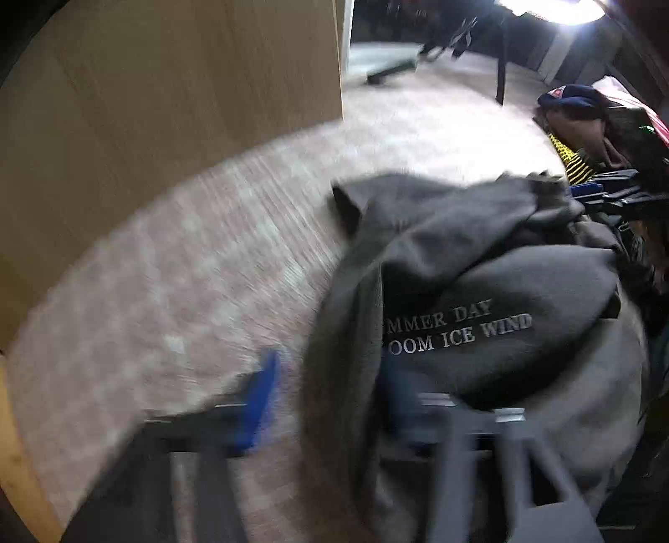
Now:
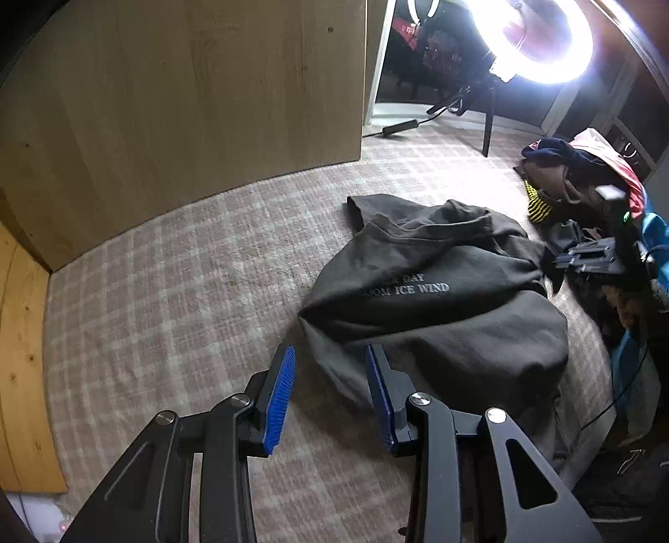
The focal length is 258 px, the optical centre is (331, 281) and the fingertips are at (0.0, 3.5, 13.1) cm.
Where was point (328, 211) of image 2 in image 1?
[303, 215]
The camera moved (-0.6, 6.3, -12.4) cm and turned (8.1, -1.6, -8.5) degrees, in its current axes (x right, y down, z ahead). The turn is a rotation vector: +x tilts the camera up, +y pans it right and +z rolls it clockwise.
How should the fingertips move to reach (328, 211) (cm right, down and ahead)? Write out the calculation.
Same point in image 1: (303, 215)
Lens distortion: small
Corrected for the turn = (303, 215) rotated by (-8.1, 1.6, 8.5) degrees = (318, 250)
Disparity in y = 250 - 211 = 39 px
Pixels from centre = 250 - 281 = -31 px
Depth = (focal length * move down - pixels from centre * move ahead) / disparity = (258 * 6.3 - (-31) * (-12.4)) / 39 = (1625.4 - 384.4) / 39 = 1241 / 39 = 31.8 cm
Right of the camera ~ -0.3 cm
Down from the camera ~ -8.8 cm
Offset = (right, down, depth) - fingertips = (-0.3, -8.8, 31.8) - (0.0, 3.5, 13.1) = (-0.3, -12.3, 18.7) cm
Would the fingertips close on that exact spot? no
